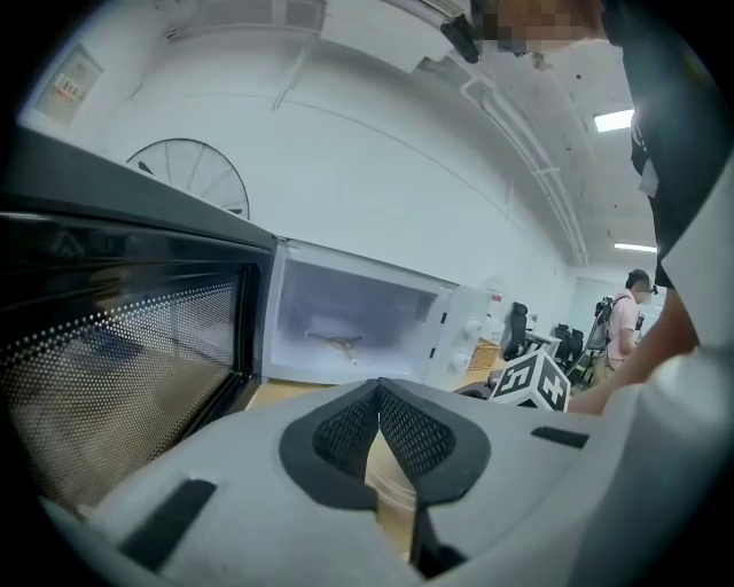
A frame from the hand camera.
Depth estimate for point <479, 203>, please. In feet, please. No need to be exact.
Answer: 5
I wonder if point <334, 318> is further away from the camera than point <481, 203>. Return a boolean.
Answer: false
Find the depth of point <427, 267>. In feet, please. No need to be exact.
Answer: 5
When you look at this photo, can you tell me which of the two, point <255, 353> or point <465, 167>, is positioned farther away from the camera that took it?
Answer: point <465, 167>
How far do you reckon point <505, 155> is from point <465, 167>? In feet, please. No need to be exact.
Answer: 3
